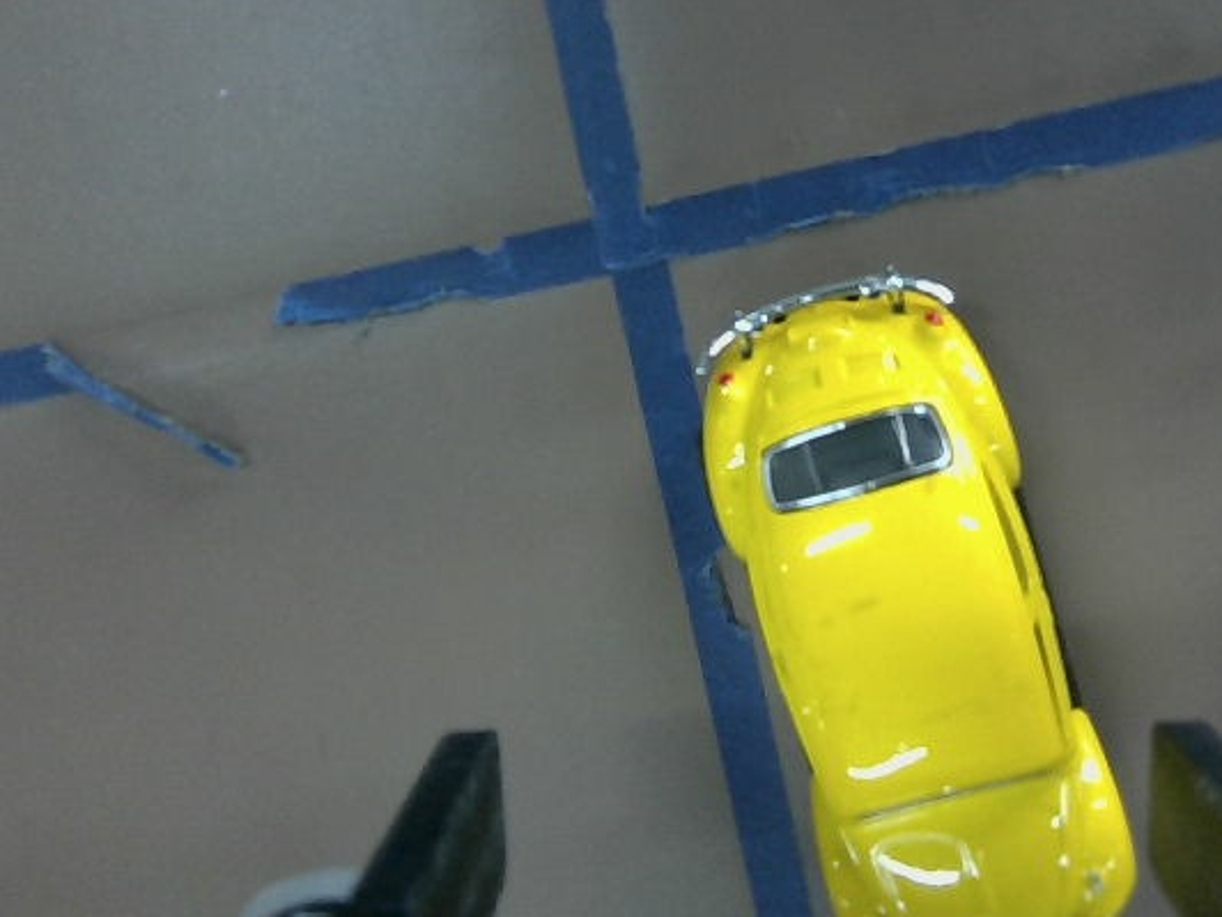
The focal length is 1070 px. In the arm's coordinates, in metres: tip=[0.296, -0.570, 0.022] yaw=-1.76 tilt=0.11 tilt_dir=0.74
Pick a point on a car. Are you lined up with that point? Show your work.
Car: pixel (860, 444)
Spot straight below the gripper: (818, 750)
Error right in the image ≈ 0.006 m
Error up in the image ≈ 0.046 m
Image right, in the arm's axes = (cos(yaw), sin(yaw)) = (cos(-1.76), sin(-1.76)) = (-0.188, -0.982)
Image up, in the arm's axes = (-sin(yaw), cos(yaw)) = (0.982, -0.188)
Move = error right × image right + error up × image up = 0.006 × (-0.188, -0.982) + 0.046 × (0.982, -0.188) = (0.044, -0.015) m
New position = tip + move = (0.296, -0.570) + (0.044, -0.015) = (0.340, -0.585) m
Length of the move = √(0.044² + (-0.015)²) = 0.046 m
Lined up (within 0.02 m)? 0.046 ≥ 0.02, so no
